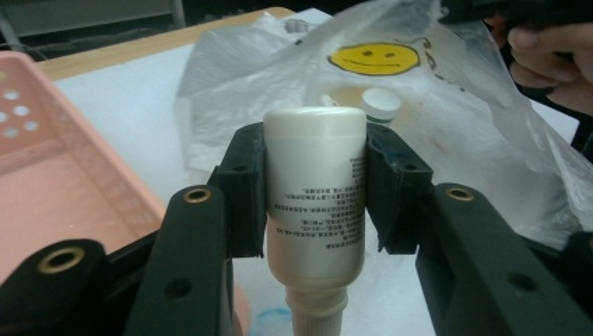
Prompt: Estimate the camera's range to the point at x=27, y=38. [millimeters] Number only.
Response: 1277

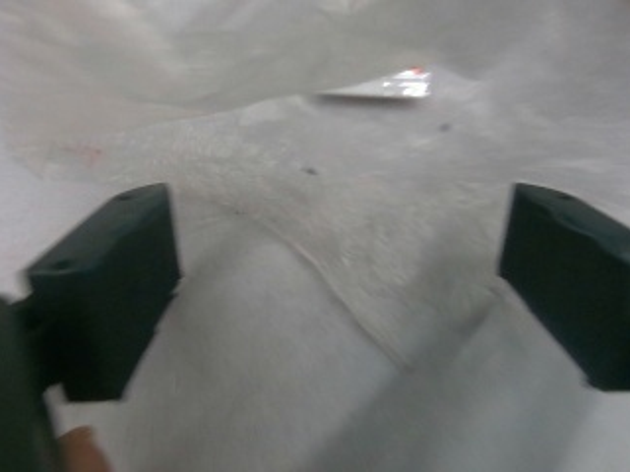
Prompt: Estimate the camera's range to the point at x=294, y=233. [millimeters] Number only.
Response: 113

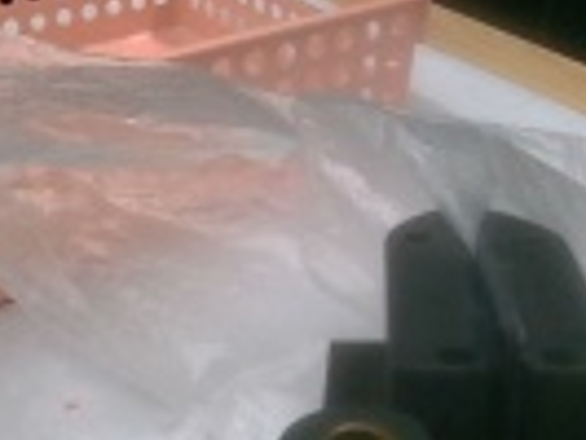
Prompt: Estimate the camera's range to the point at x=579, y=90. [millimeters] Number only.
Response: 554

